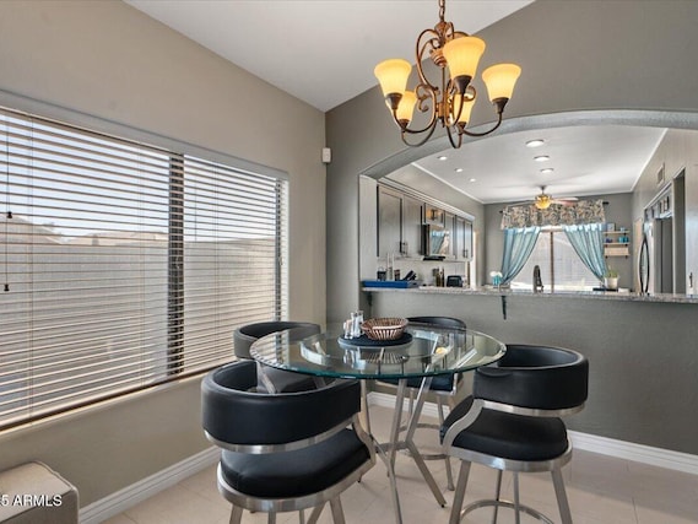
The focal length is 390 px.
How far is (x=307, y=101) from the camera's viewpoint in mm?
3495

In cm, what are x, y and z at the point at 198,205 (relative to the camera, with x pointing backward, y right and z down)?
(-265, -99, -37)

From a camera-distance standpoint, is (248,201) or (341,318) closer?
(248,201)

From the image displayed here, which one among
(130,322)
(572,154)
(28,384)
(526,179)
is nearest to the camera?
(28,384)

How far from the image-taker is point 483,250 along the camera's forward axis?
8.44m

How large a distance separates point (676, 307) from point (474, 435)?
182cm

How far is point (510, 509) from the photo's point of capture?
2105mm

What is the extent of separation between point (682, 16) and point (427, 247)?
3.36 meters

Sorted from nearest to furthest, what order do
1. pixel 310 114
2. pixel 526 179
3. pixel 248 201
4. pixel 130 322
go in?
pixel 130 322
pixel 248 201
pixel 310 114
pixel 526 179

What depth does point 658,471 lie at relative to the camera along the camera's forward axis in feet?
7.98

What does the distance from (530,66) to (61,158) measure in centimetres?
292

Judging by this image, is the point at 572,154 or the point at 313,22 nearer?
the point at 313,22

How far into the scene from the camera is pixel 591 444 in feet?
8.89

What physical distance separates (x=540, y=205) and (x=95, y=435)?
19.9ft

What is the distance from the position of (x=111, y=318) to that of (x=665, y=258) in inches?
211

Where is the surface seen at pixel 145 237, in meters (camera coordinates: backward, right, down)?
(-2.34, -1.18, -0.14)

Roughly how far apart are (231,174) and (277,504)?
7.32ft

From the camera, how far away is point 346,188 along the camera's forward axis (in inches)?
143

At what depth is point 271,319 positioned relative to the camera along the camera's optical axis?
3.26 meters

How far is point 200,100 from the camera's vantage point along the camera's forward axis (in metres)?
2.60

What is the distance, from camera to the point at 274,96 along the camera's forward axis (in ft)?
10.5

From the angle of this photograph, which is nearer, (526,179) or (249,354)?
(249,354)

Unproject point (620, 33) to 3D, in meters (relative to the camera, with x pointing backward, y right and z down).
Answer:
(-2.45, 1.73, -1.46)
